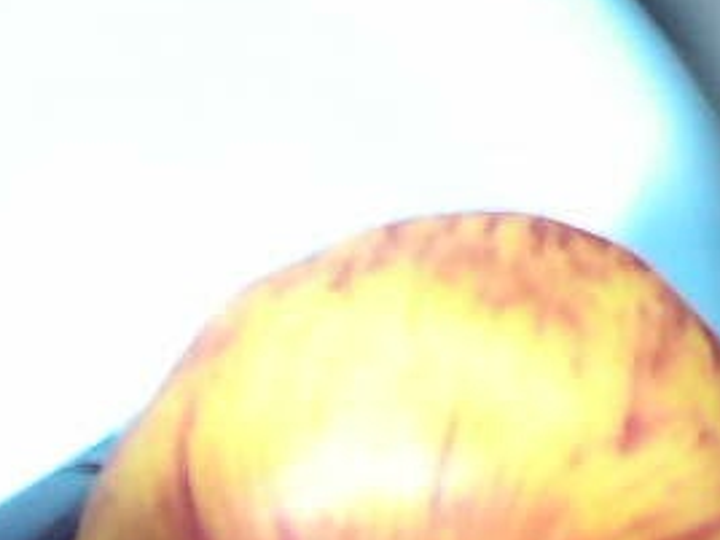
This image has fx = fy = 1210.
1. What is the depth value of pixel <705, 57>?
0.214 m
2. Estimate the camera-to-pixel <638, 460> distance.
0.077 m
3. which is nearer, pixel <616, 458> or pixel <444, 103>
pixel <616, 458>
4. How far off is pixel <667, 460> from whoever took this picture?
0.078 m
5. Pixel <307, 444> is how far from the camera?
0.079 m
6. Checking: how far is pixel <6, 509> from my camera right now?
0.093 m
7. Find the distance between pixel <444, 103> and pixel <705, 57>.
0.048 m
